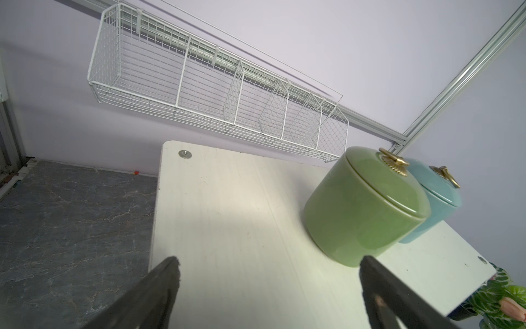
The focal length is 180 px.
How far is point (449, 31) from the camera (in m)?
0.55
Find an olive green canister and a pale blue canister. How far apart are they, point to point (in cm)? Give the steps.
Olive green canister: pixel (367, 210), depth ≈ 13.8 cm
Pale blue canister: pixel (440, 196), depth ≈ 19.1 cm
Gap across the image ≈ 10.6 cm
Depth gap = 19.1 - 13.8 = 5.3 cm
Distance = √(gap across the image² + depth gap²) = √(10.6² + 5.3²) = 11.9 cm
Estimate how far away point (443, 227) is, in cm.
33.9
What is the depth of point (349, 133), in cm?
70.1
